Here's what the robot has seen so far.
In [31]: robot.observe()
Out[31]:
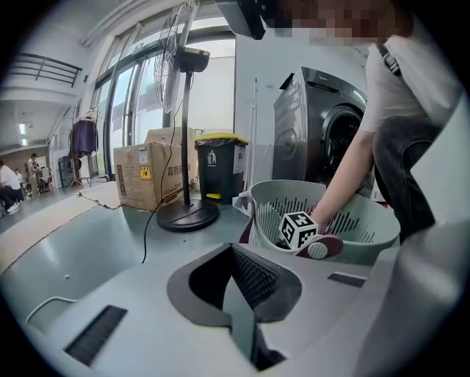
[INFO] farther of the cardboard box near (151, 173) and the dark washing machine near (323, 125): cardboard box
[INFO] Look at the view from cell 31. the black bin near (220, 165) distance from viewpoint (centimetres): 82.4
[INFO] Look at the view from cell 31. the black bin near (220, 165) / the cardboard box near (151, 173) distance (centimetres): 48.5
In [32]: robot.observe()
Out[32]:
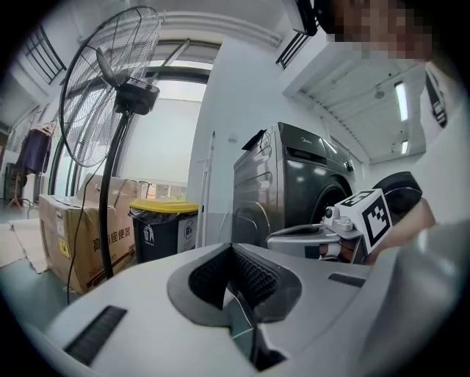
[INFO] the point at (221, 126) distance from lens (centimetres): 102.7
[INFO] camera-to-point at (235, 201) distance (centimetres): 66.3
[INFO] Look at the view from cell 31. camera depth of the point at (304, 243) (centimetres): 22.6
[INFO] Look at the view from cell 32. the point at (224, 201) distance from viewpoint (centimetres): 94.4
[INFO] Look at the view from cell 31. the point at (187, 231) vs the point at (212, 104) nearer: point at (187, 231)
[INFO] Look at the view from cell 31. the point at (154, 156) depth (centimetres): 61.1
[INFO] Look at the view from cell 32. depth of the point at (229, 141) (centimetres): 103.4
